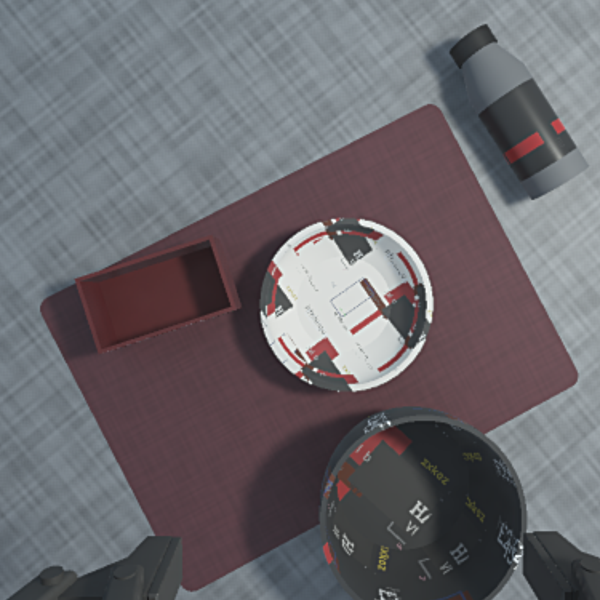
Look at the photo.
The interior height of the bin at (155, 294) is 3.5 cm.
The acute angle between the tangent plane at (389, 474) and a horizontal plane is 0°.
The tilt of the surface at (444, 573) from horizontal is 79°.
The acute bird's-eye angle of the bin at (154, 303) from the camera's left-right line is 18°.
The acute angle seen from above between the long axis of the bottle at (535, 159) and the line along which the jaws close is 58°.
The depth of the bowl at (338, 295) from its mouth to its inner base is 2.6 cm.
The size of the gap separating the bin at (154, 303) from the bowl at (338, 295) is 1.5 cm.
